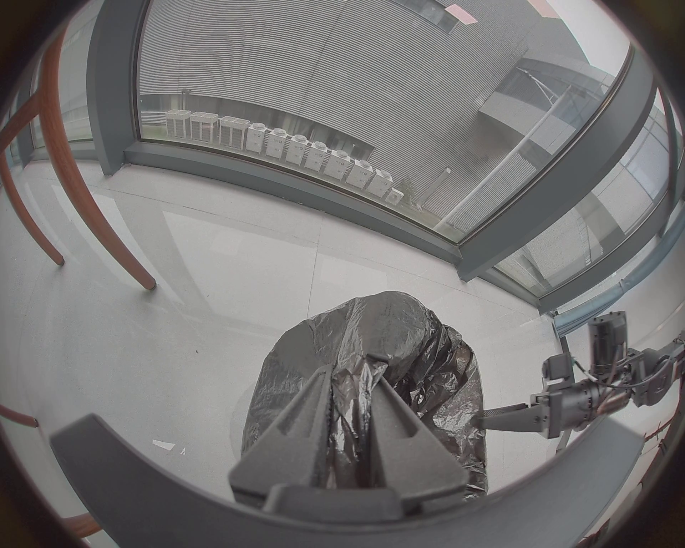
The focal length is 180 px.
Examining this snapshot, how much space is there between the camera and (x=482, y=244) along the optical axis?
0.655m

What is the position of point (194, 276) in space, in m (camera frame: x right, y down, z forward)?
(-0.317, 0.004, 0.326)

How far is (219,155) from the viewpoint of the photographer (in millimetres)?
465

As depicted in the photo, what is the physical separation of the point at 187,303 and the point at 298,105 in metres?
0.564

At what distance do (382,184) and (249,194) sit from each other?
0.442m

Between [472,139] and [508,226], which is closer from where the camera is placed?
[472,139]

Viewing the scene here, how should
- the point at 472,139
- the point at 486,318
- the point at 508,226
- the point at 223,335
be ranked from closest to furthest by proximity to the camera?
the point at 223,335, the point at 472,139, the point at 508,226, the point at 486,318

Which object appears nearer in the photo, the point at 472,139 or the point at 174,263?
the point at 174,263

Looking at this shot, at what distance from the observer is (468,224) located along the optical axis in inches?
27.73

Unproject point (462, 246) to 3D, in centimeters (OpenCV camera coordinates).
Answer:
(54.3, -12.7, 75.5)

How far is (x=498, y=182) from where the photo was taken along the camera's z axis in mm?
511

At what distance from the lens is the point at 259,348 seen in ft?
1.057

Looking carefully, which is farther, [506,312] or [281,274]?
[506,312]

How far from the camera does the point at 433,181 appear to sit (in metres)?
0.570

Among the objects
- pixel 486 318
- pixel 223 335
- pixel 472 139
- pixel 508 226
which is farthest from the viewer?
pixel 486 318

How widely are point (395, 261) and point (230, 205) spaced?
0.548 metres

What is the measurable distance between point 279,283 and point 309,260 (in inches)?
4.07

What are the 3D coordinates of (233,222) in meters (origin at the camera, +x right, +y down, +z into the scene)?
(-0.289, -0.136, 0.432)

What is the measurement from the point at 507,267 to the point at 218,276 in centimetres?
140.9

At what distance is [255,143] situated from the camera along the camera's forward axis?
477 mm

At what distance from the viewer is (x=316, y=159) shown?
0.537m

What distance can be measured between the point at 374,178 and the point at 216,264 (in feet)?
1.788

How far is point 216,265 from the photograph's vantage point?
1.182 ft
